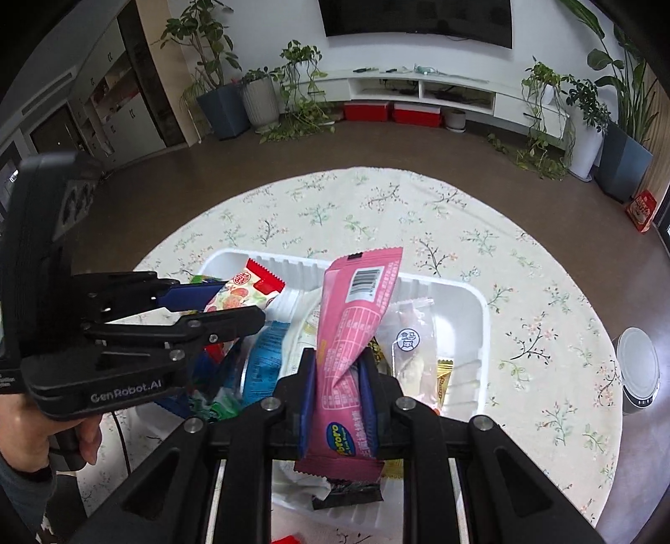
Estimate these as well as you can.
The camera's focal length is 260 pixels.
(1) From the long wrapper @ (348, 335), how far is the pink bar @ (356, 310), in m?
Solution: 0.012
(2) What's the depth of the spot at (362, 375) in this frame, in m?
Solution: 0.092
(3) In this picture, how far from the camera is the pink bar @ (356, 310), in m?
Solution: 0.105
(4) how far away is the long wrapper @ (348, 335) from the camera in this shot
Measure in m.
Solution: 0.100
(5) distance camera the spot at (339, 193)
Measure in m.
Solution: 0.325
(6) What distance separates the spot at (163, 150) from the camera, in m?
Solution: 2.276
(7) From the camera's point of view, which is nearer: the spot at (457, 206) or the spot at (428, 134)?
Solution: spot at (457, 206)
(8) How far away from the viewer does the spot at (383, 267) sit, in m?
Solution: 0.116
